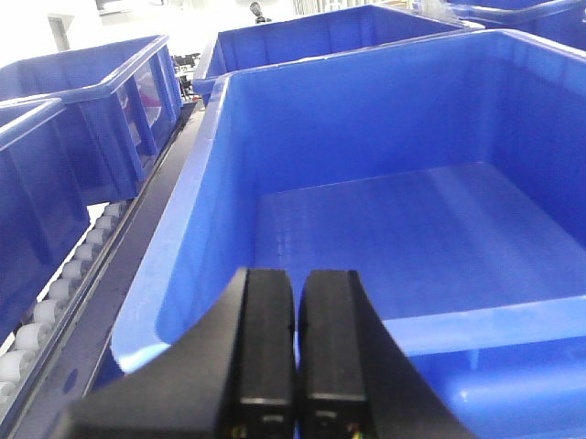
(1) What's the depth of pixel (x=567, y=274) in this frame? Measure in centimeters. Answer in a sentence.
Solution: The estimated depth of pixel (x=567, y=274) from the camera is 38.1 cm.
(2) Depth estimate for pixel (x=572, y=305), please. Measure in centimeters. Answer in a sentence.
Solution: The distance between the lens and pixel (x=572, y=305) is 15.4 cm.
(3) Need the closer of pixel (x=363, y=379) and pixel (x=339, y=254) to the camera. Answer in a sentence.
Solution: Of pixel (x=363, y=379) and pixel (x=339, y=254), the one in front from the camera's view is pixel (x=363, y=379).
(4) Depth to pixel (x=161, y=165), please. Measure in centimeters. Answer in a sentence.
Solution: The estimated depth of pixel (x=161, y=165) from the camera is 75.1 cm.
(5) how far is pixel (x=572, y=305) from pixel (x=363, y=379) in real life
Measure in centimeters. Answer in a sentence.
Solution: The Euclidean distance from pixel (x=363, y=379) to pixel (x=572, y=305) measures 11.3 cm.
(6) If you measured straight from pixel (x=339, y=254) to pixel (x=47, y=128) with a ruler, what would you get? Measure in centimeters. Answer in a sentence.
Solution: Between pixel (x=339, y=254) and pixel (x=47, y=128), the distance is 35.9 cm.
